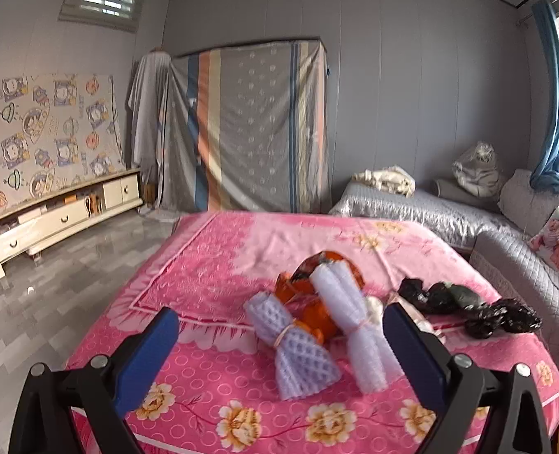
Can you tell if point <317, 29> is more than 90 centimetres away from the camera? Yes
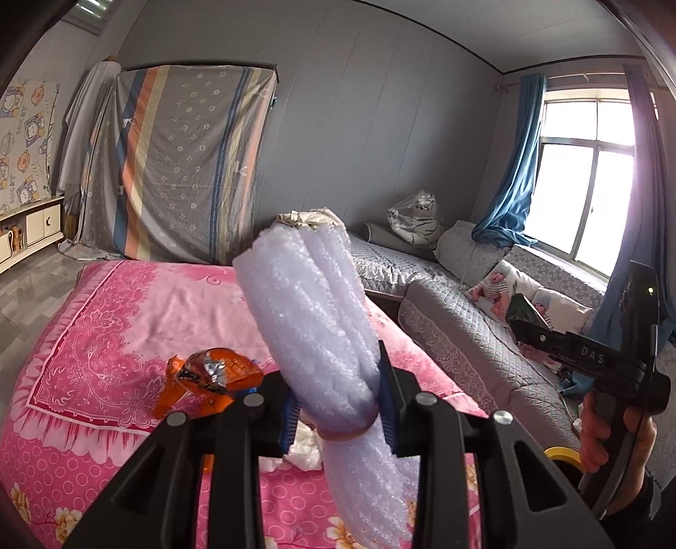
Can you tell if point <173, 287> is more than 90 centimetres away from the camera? No
